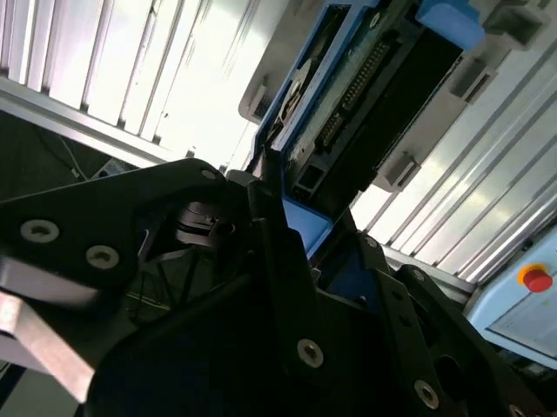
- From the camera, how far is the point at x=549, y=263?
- about 431 millimeters
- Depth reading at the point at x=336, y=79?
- about 117 millimeters
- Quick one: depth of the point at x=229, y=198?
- about 110 millimeters
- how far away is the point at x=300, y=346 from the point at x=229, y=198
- about 58 millimeters
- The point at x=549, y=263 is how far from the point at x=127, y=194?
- about 521 millimeters
